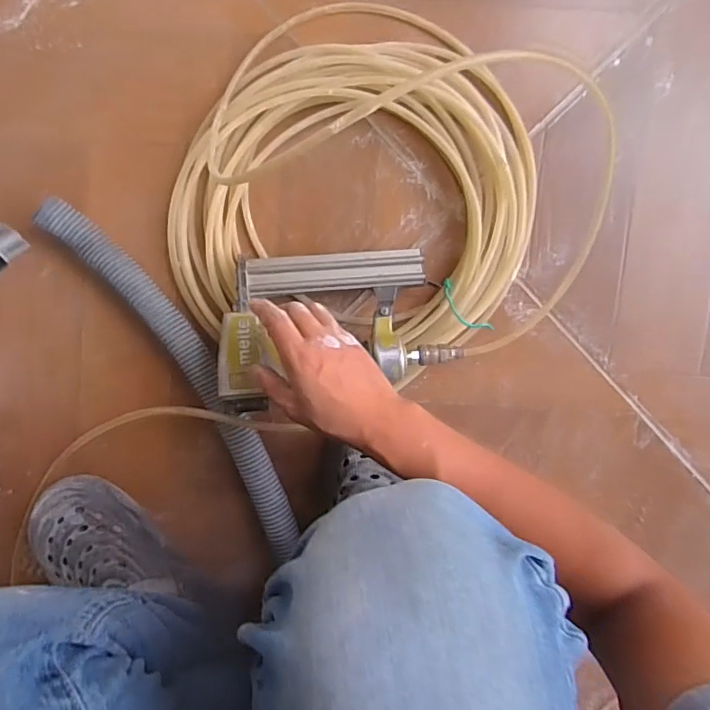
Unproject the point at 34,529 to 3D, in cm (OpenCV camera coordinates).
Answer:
(-36.1, 19.5, 58.6)

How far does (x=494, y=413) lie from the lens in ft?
2.117

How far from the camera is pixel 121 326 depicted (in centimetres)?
62.2

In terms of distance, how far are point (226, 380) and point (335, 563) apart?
0.339 m

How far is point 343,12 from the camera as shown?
1.857ft

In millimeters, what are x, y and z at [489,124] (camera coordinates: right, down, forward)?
(143, -249, 564)

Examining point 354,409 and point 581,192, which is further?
point 581,192

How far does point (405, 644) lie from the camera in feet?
0.659

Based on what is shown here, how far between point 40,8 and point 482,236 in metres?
0.554

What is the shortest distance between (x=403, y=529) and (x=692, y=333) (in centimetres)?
56.2

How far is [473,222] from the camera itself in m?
0.588

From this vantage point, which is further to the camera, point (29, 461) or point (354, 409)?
point (29, 461)

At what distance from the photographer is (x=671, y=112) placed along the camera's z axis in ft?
1.958

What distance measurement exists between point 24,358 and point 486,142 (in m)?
0.581

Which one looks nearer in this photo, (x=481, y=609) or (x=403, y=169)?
(x=481, y=609)

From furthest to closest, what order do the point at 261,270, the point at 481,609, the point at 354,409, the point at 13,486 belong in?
1. the point at 13,486
2. the point at 261,270
3. the point at 354,409
4. the point at 481,609

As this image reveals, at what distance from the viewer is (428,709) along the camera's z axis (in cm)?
19.1

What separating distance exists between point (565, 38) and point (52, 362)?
2.269ft

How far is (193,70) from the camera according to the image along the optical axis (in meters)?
0.572

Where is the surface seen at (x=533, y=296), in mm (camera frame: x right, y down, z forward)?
(207, -71, 627)

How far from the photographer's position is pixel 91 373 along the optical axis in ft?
2.044

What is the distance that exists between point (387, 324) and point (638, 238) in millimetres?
315

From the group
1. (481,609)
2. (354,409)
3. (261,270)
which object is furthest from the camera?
(261,270)
